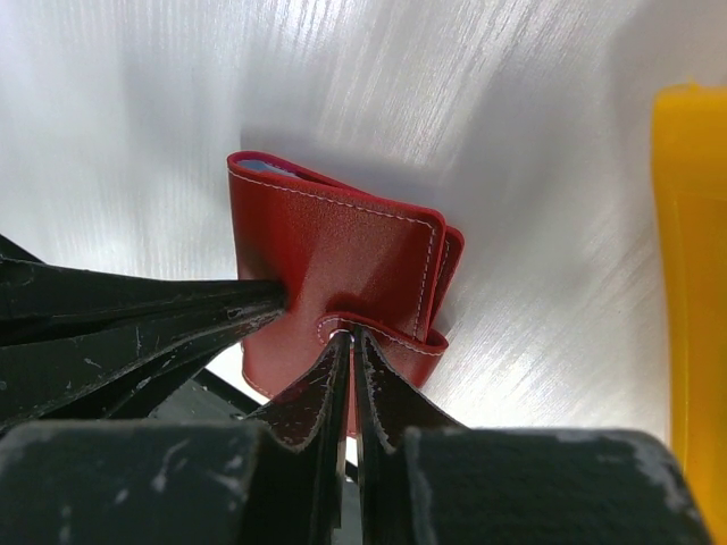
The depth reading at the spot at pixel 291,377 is 18.0 centimeters.
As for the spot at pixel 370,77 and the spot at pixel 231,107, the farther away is the spot at pixel 231,107.
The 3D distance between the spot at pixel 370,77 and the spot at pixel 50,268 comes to 9.7 centimeters.
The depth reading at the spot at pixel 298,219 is 13.9 centimeters.
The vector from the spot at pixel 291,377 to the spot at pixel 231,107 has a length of 10.3 centimeters.
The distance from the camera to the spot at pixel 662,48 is 9.1 centimeters.
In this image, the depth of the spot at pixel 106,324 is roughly 11.7 centimeters.
